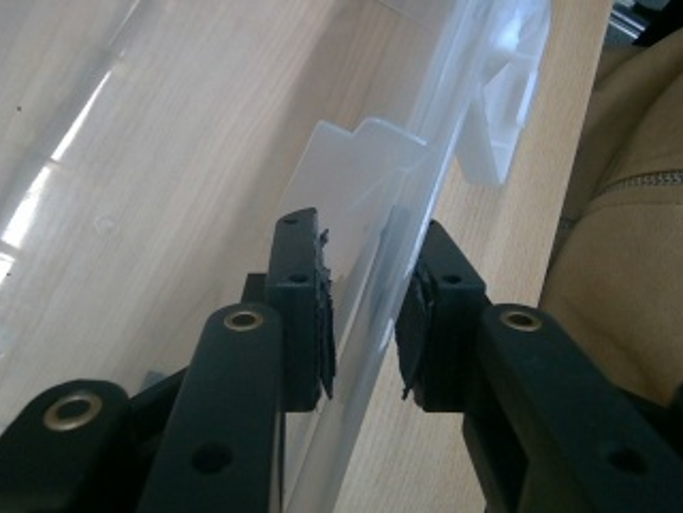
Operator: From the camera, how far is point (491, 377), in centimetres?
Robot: Roughly 6.9cm from the viewpoint.
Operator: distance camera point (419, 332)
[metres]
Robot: About 0.082m.
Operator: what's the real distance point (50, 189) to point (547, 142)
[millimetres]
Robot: Around 209mm.
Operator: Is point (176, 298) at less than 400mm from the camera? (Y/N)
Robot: Y.
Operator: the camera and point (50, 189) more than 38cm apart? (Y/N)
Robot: N.
